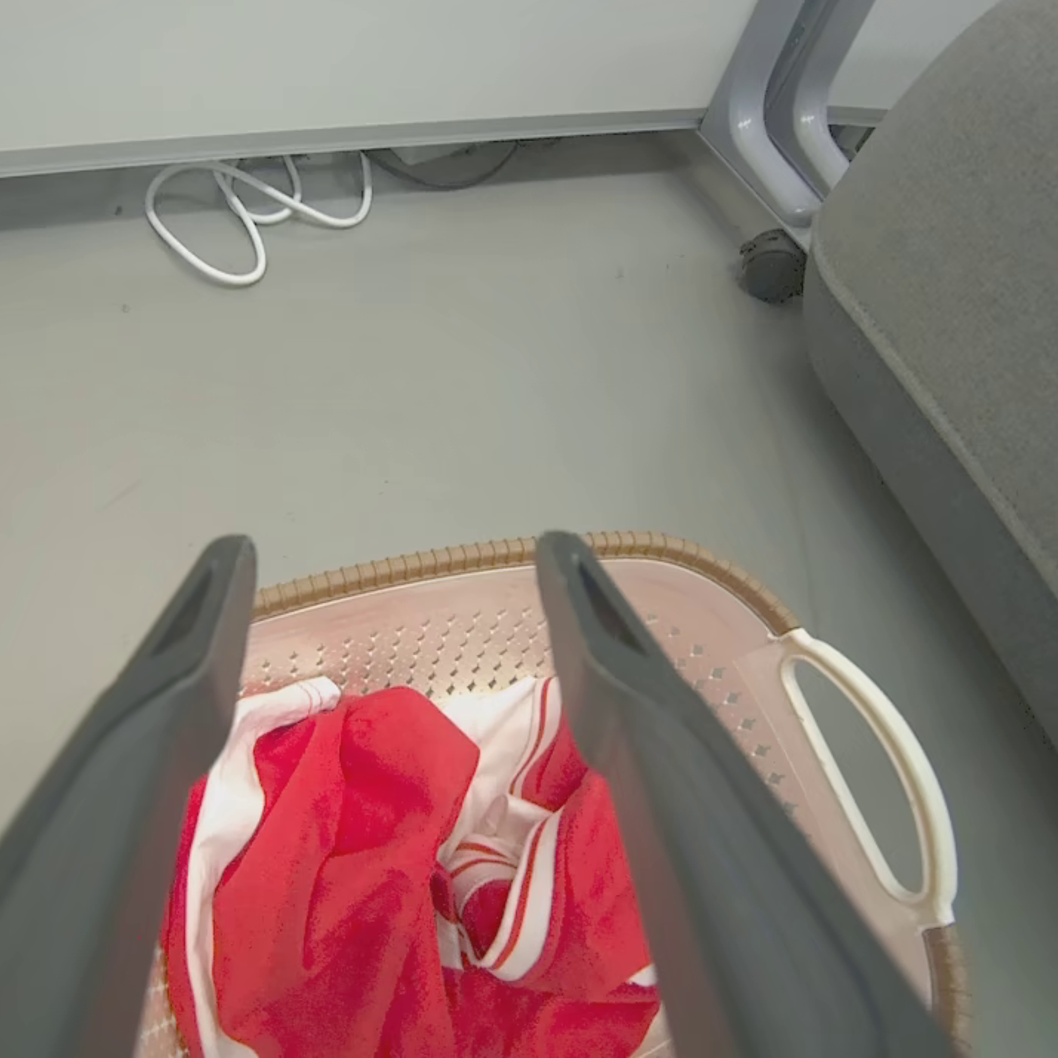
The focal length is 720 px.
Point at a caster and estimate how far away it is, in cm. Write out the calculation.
Location: (771, 265)
Endpoints: (769, 304), (774, 229)
Span in the image = sqrt((774 - 769)^2 + (304 - 229)^2) = 75 px
True span ≈ 6.7 cm
Distance from the camera = focal length * true span / span in the image = 720 * 6.7 / 75 = 64.3 cm
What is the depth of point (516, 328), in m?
0.607
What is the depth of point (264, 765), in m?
0.311
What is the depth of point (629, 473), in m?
0.543
